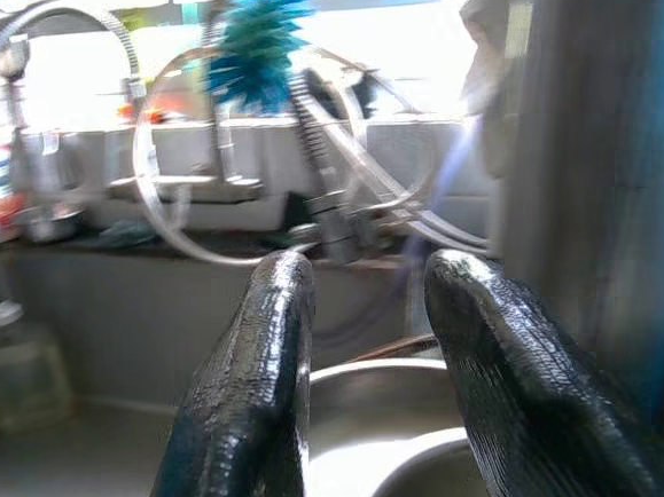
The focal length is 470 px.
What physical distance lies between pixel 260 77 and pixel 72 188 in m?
0.405

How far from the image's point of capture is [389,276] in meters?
0.469

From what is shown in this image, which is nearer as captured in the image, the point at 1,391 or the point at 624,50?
the point at 624,50

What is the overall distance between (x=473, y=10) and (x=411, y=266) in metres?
0.224

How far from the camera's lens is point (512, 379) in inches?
2.51

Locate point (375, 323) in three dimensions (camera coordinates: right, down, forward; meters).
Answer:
(0.046, 0.078, 0.489)

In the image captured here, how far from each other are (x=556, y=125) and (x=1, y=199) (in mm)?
622

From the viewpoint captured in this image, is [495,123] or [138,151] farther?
[138,151]

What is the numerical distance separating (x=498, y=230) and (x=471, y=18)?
18.1 centimetres

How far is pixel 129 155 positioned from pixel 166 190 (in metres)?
0.092

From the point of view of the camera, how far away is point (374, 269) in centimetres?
46.5

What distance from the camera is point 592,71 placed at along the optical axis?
0.193 meters

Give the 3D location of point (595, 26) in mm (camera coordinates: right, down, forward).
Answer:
(108, -91, 188)

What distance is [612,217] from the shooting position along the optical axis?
206mm

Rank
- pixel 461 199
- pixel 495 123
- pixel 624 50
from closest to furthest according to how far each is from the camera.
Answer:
pixel 624 50, pixel 495 123, pixel 461 199

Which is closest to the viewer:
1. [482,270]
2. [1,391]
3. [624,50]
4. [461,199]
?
[482,270]

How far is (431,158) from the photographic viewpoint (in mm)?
368

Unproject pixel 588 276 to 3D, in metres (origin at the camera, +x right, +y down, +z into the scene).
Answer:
(0.121, 0.013, 0.219)

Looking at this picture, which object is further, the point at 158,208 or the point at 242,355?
the point at 158,208

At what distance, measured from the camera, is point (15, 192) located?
574 mm

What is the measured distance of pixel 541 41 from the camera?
20.3 cm

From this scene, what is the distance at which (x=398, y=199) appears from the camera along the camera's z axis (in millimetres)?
352

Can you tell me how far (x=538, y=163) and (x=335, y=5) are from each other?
339 millimetres
